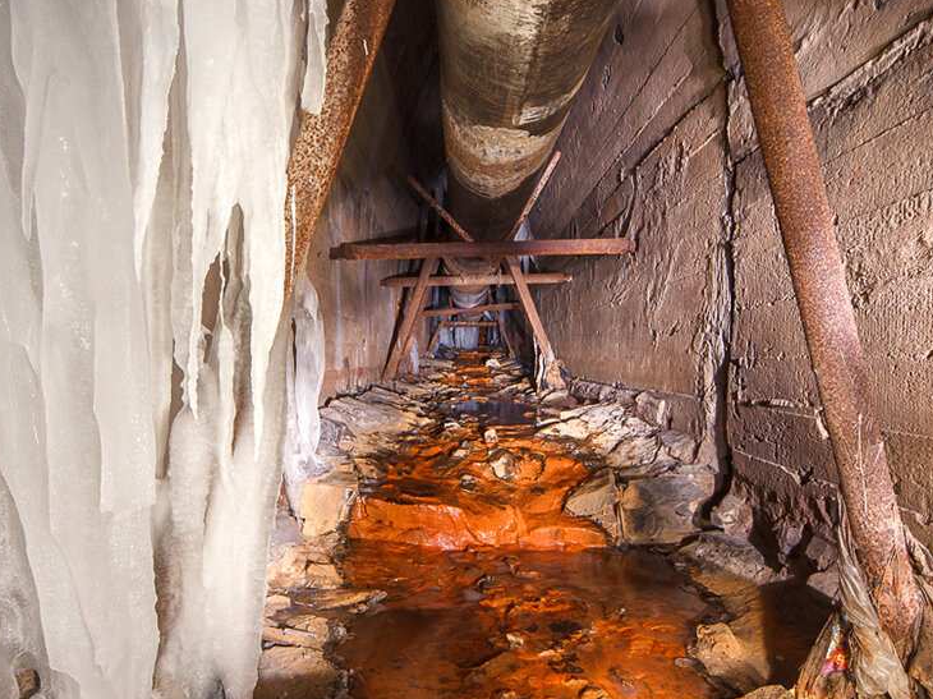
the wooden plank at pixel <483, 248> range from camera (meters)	3.86
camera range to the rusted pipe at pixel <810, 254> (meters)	1.50
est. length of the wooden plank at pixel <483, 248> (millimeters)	1706
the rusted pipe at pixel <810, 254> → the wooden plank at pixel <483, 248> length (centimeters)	248
